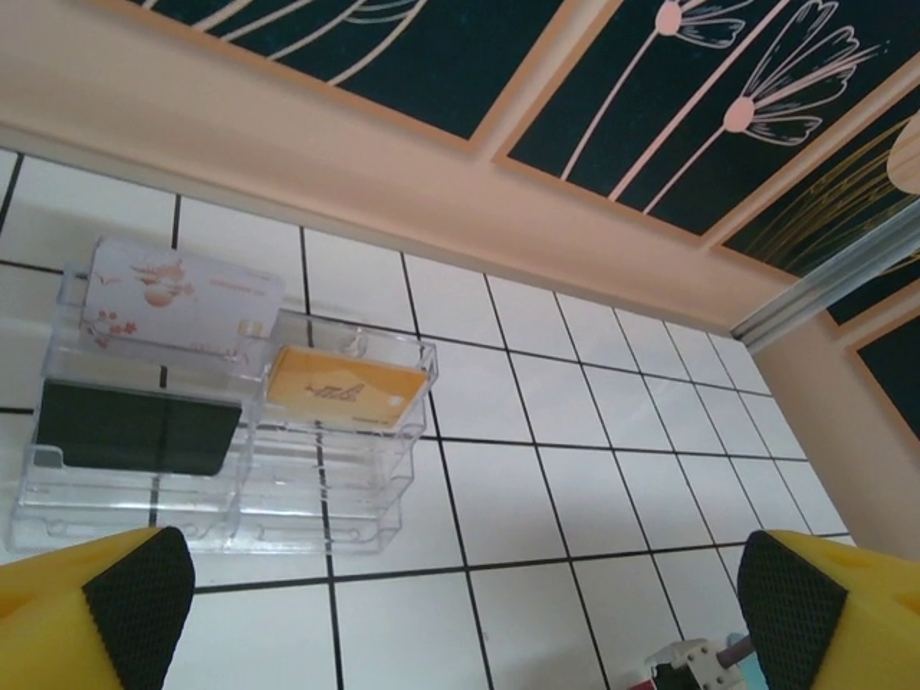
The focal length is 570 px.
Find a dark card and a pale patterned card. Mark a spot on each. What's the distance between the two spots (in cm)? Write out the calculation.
Dark card: pixel (137, 429), depth: about 26.7 cm
Pale patterned card: pixel (180, 295), depth: about 27.6 cm
Gap across the image: about 6.6 cm
Depth gap = 27.6 - 26.7 = 0.9 cm
Distance = sqrt(gap across the image^2 + depth gap^2) = sqrt(6.6^2 + 0.9^2) = 6.7 cm
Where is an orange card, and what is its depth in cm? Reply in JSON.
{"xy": [348, 385], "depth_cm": 32.6}
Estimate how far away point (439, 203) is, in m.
0.562
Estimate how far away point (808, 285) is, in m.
0.835
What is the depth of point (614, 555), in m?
0.479
